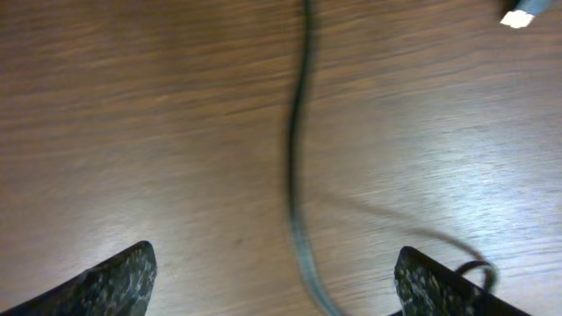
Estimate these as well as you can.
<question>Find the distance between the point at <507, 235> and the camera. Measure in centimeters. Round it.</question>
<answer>Approx. 21 centimeters</answer>
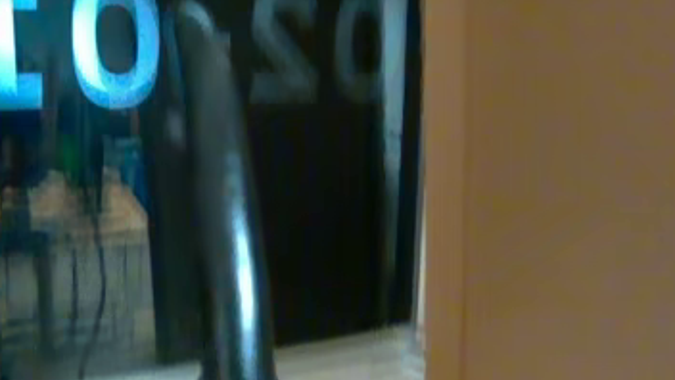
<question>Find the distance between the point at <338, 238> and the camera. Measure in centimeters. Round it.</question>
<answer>Approx. 57 centimeters</answer>
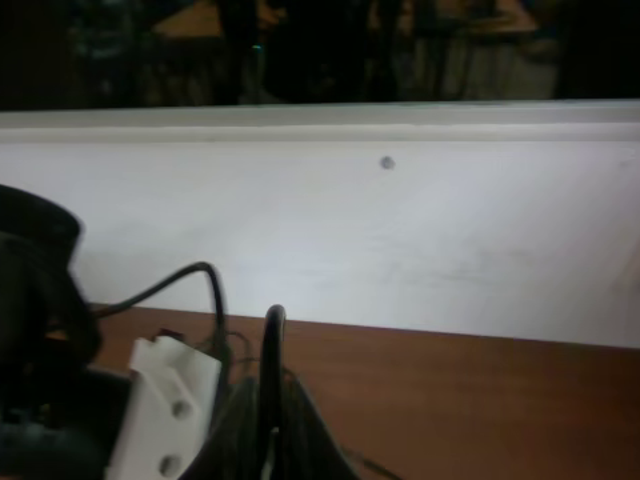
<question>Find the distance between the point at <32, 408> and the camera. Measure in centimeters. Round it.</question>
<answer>Approx. 17 centimeters</answer>
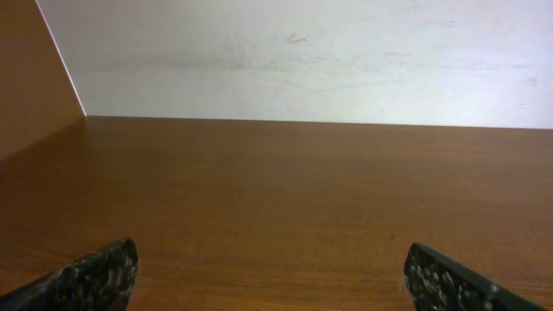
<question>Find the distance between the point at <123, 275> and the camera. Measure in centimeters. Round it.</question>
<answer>Approx. 9 centimeters</answer>
